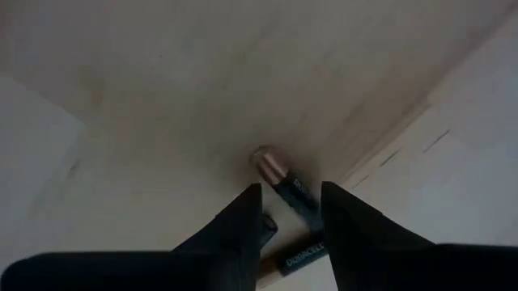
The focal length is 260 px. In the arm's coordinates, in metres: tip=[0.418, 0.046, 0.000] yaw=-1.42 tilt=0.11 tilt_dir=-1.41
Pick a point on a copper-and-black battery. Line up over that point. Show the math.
Copper-and-black battery: pixel (279, 185)
Going straight down, the gripper lands at: (286, 191)
Error right in the picture ≈ -0.004 m
Error up in the picture ≈ 0.006 m
Picture right, in the arm's axes = (cos(yaw), sin(yaw)) = (cos(-1.42), sin(-1.42)) = (0.150, -0.989)
Picture up, in the arm's axes = (-sin(yaw), cos(yaw)) = (0.989, 0.150)
Move = error right × picture right + error up × picture up = -0.004 × (0.150, -0.989) + 0.006 × (0.989, 0.150) = (0.005, 0.005) m
Target = tip + move = (0.418, 0.046) + (0.005, 0.005) = (0.423, 0.051) m
Length of the move = √(0.005² + 0.005²) = 0.007 m
Lined up before moving (within 0.02 m)? 0.007 < 0.02, so yes
